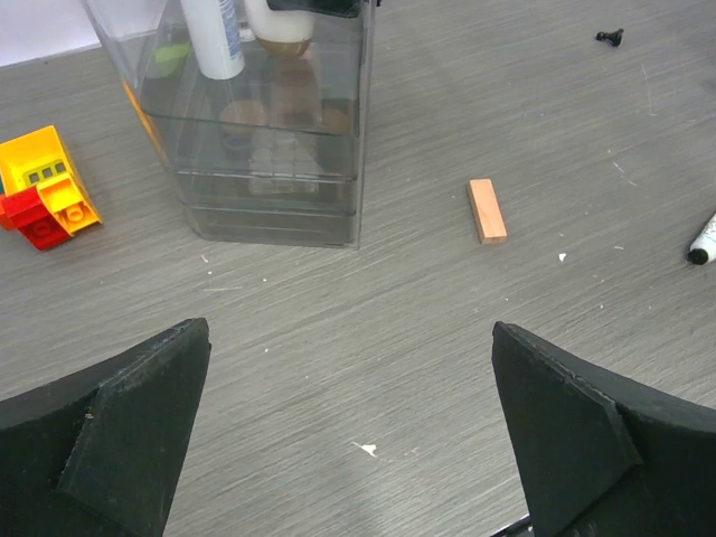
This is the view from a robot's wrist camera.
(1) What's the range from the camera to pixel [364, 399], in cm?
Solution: That's 42.8 cm.
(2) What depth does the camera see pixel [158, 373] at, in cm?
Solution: About 11.2 cm from the camera.
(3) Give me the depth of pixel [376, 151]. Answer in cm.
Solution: 56.6 cm.
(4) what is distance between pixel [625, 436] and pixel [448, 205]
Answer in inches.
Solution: Around 18.4 in.
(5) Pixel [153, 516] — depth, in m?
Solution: I'd say 0.109 m.
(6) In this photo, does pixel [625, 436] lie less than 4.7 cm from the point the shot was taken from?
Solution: nope
